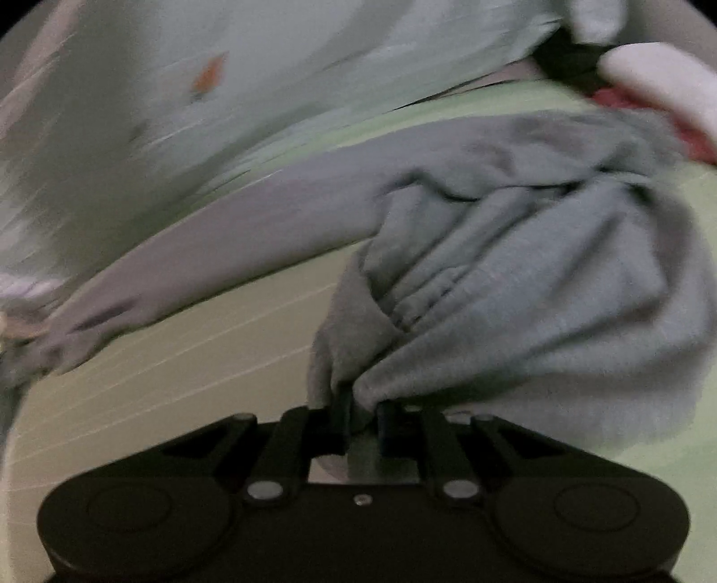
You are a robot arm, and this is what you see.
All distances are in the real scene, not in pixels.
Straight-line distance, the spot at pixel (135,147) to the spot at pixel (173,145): 2.3 in.
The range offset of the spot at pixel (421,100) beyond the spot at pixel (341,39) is 5.0 in.
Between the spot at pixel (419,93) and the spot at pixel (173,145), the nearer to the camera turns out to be the spot at pixel (173,145).
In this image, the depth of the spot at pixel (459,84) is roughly 17.3 in.
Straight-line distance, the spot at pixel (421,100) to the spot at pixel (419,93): 0.7 in.
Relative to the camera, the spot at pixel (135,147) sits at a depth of 13.2 in.
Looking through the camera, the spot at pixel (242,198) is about 15.3 in away.
